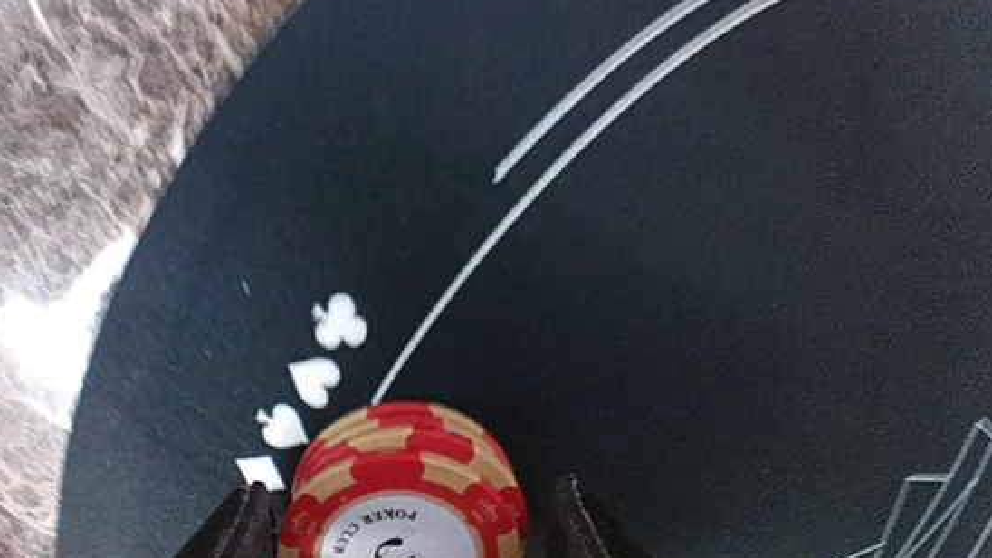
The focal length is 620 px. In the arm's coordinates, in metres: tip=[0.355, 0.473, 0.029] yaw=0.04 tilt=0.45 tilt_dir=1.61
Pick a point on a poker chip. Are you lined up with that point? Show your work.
Poker chip: pixel (408, 520)
Where the gripper would land: (411, 518)
Gap right in the picture ~ 0.000 m
Gap up in the picture ~ 0.002 m
Picture right, in the arm's axes = (cos(yaw), sin(yaw)) = (cos(0.04), sin(0.04)) = (0.999, 0.040)
Picture up, in the arm's axes = (-sin(yaw), cos(yaw)) = (-0.040, 0.999)
Move = gap right * picture right + gap up * picture up = 0.000 * (0.999, 0.040) + 0.002 * (-0.040, 0.999) = (0.000, 0.002) m
Target = tip + move = (0.355, 0.473) + (0.000, 0.002) = (0.355, 0.475) m
Length of the move = sqrt(0.000**2 + 0.002**2) = 0.002 m
Lined up (within 0.02 m)? 0.002 < 0.02, so yes
